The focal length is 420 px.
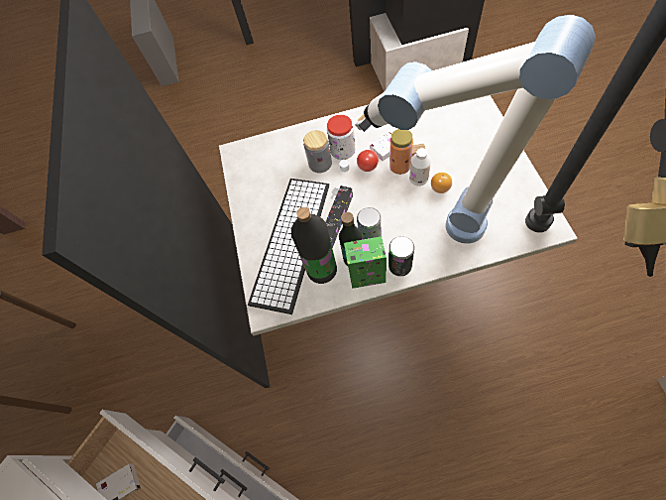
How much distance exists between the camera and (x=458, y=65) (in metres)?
0.740

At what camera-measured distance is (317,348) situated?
1790 mm

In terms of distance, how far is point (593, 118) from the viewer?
0.836 m

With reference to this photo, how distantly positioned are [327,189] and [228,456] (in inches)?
39.88

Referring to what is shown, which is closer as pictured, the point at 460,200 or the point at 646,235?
the point at 646,235

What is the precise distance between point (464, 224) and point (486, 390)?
0.845m

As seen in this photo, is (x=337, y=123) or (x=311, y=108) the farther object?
(x=311, y=108)

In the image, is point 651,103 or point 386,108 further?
point 651,103

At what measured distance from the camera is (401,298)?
6.066 feet

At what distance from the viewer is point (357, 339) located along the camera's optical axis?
1.788 m

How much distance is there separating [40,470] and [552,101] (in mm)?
1364

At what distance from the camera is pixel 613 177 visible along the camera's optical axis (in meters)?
2.001

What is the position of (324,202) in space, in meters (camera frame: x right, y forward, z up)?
(-0.027, 1.304, 0.145)

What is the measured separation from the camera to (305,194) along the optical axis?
1308 millimetres

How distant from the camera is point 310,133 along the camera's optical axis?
127.7 cm

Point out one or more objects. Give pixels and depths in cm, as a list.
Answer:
- box (382, 146): 134.9 cm
- bottle (420, 168): 122.1 cm
- jar (317, 151): 126.4 cm

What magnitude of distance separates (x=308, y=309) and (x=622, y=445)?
129.3cm

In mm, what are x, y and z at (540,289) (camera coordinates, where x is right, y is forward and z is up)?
(893, 1798, -170)
